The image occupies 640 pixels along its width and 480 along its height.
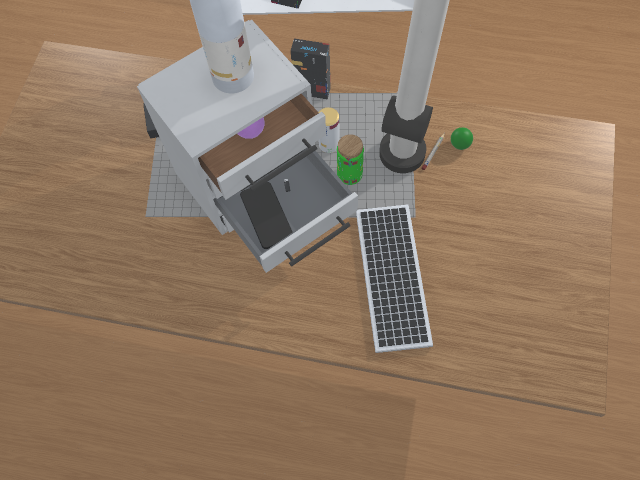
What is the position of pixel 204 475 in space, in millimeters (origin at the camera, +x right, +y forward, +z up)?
(-372, 2216, -758)

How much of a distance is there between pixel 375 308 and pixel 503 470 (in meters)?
0.959

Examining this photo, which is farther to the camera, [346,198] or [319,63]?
[319,63]

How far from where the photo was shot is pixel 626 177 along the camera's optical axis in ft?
8.557

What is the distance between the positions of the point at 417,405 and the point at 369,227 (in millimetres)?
872

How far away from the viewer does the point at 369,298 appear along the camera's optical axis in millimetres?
1592

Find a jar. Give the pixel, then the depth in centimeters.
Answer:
[350,159], 161.7 centimeters

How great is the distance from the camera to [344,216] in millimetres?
1567

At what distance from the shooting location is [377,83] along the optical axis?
282.3cm

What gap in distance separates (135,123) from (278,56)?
1.835 feet

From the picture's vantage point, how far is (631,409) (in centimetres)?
225.7

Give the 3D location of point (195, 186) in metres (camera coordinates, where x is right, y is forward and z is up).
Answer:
(-0.284, 1.572, 0.122)

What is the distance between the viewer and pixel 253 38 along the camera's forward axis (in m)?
1.471

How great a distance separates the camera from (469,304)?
5.228ft

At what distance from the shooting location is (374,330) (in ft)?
5.119

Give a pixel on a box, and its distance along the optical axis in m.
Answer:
(313, 65), 1.721 m

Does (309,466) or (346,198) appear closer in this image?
(346,198)

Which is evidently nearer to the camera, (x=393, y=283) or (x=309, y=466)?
(x=393, y=283)

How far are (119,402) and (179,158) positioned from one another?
1141mm
